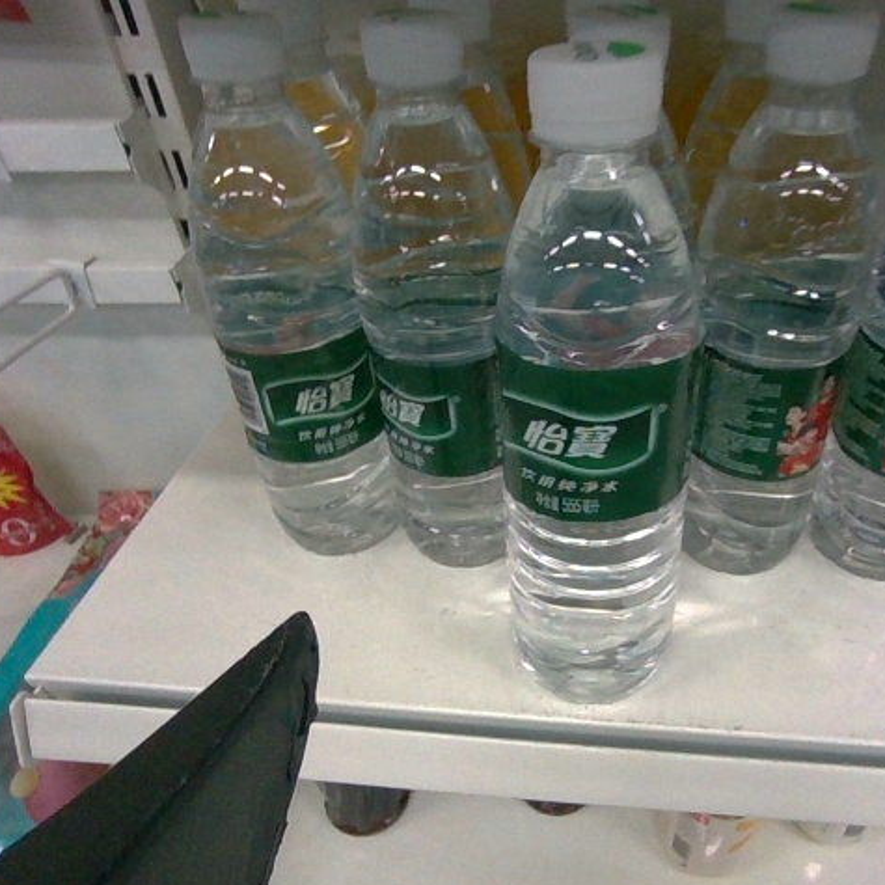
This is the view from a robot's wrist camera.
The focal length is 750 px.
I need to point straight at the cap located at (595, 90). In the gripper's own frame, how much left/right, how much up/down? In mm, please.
To line the gripper up with the cap located at (595, 90) in its own frame, it should move 2 mm left and 59 mm up.
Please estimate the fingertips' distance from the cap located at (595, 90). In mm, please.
Measured from the fingertips, the cap located at (595, 90) is 126 mm away.
